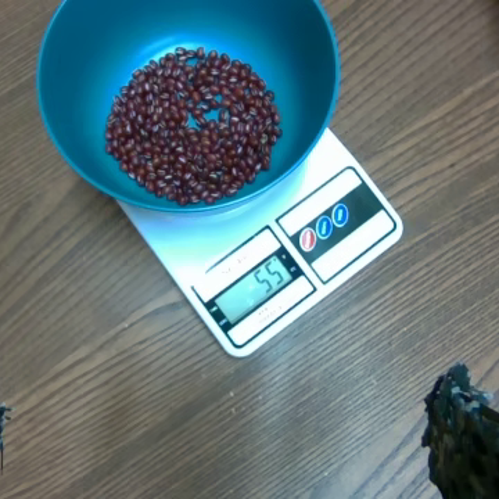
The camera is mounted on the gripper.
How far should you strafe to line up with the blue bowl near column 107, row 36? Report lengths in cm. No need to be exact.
left by 7
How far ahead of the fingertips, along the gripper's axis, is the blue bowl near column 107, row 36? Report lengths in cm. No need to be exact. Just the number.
25
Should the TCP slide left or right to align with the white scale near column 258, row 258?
right
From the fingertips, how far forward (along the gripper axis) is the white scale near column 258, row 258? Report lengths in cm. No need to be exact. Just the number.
20
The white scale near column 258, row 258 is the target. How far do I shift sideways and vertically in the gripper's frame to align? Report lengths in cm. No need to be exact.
right by 3 / down by 7
